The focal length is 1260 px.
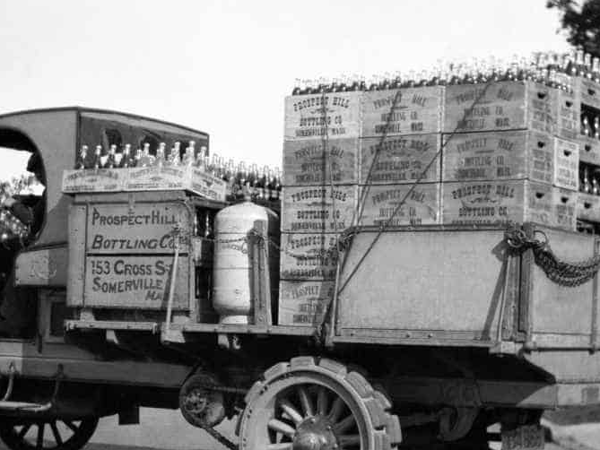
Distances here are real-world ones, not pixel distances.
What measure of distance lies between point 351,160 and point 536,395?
191 centimetres

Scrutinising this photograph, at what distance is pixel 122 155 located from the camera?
9.35 meters

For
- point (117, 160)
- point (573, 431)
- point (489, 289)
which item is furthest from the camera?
point (573, 431)

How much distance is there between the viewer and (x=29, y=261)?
9.76m

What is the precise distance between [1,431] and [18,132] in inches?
110

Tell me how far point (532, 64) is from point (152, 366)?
344 cm

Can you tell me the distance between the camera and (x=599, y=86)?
8.61m

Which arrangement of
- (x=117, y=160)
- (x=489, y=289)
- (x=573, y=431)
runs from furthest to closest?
1. (x=573, y=431)
2. (x=117, y=160)
3. (x=489, y=289)

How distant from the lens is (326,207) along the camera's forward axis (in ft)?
27.2

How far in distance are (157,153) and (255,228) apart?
128cm

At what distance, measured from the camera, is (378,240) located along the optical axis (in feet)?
26.1

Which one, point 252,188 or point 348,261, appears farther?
point 252,188

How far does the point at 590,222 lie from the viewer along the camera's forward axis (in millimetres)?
8683

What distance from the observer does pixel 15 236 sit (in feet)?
34.3

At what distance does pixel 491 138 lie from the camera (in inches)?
308

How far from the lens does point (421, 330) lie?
25.7 feet

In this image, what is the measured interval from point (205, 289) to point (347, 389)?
1.52 m

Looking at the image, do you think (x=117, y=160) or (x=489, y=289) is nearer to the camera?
(x=489, y=289)

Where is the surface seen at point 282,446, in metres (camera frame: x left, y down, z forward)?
(0.11, 1.46, 8.27)

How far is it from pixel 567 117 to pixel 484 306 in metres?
1.36

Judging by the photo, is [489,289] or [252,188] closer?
[489,289]

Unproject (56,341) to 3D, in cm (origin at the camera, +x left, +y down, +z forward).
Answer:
(187, 89, 959)

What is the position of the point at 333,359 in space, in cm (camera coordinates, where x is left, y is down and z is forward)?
(-22, 91, 849)
